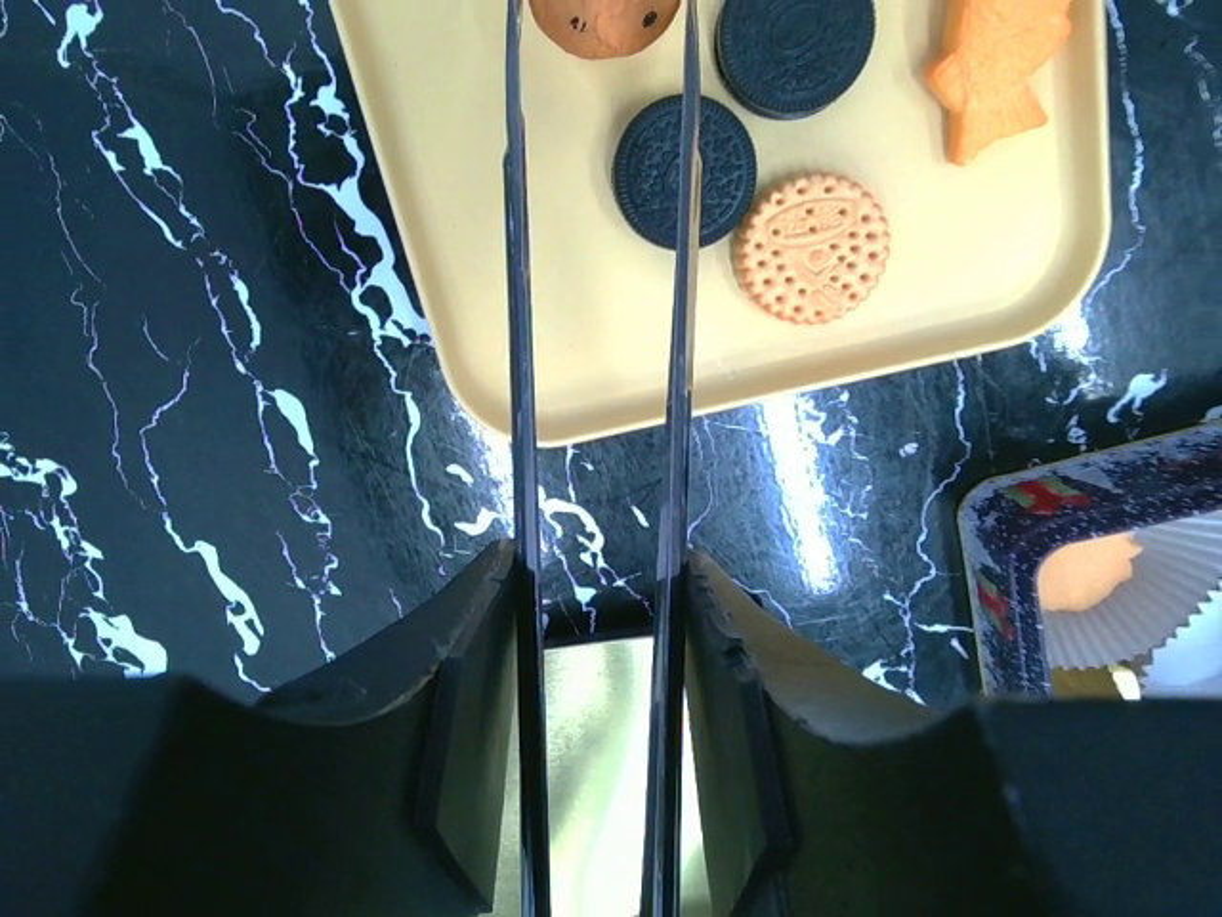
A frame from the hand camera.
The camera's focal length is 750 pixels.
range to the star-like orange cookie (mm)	219
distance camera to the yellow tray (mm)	253
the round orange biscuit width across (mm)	48
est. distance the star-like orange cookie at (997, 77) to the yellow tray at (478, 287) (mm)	173
